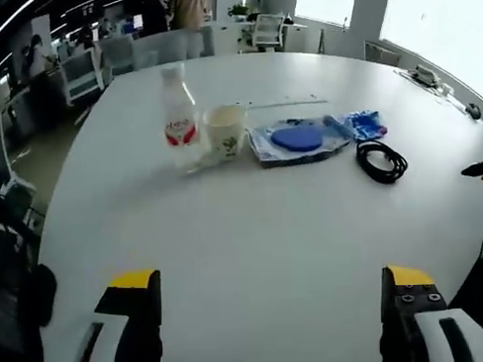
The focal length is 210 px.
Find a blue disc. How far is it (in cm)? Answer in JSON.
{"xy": [297, 139], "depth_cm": 39.5}
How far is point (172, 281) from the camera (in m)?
0.207
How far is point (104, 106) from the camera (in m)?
0.496
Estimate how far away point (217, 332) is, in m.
0.174
